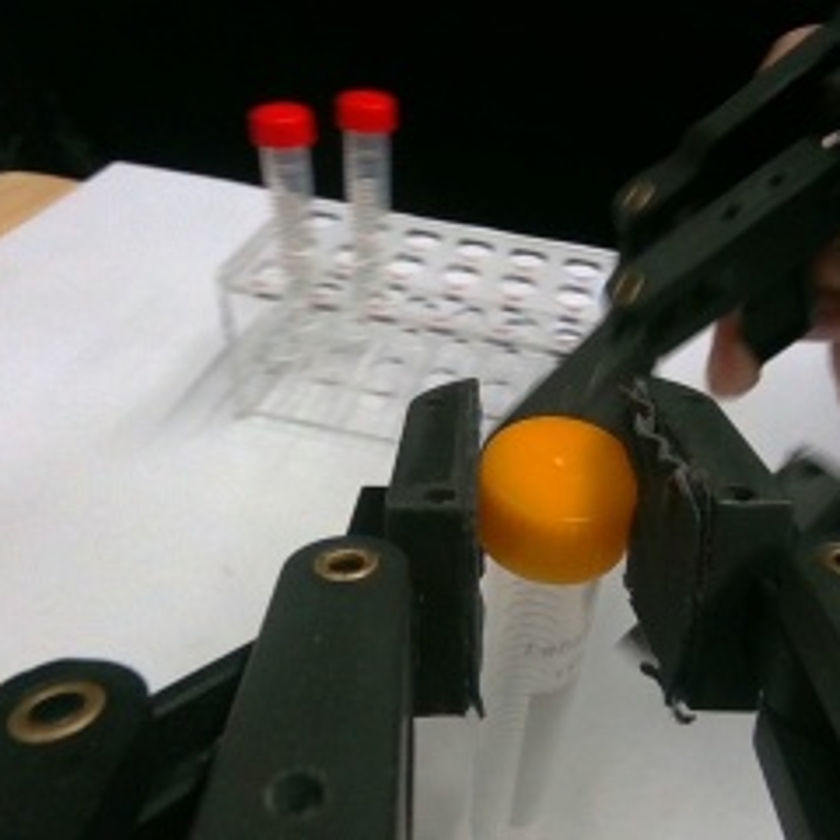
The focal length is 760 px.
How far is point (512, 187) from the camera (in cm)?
93.8
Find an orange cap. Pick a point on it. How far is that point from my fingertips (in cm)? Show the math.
Where the fingertips would meet: pixel (552, 464), depth ≈ 11.2 cm
Orange cap: pixel (558, 481), depth ≈ 8.4 cm
Ahead = object depth - fingertip depth = 8.4 - 11.2 = -2.8 cm
Right of the fingertips ≈ -0.2 cm
Down from the fingertips ≈ 0.0 cm
Total distance = sqrt(ahead^2 + right^2 + down^2) = sqrt((-2.8)^2 + (-0.2)^2 + 0.0^2) = 2.8 cm
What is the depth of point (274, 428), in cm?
33.8
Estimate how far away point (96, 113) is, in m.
1.24
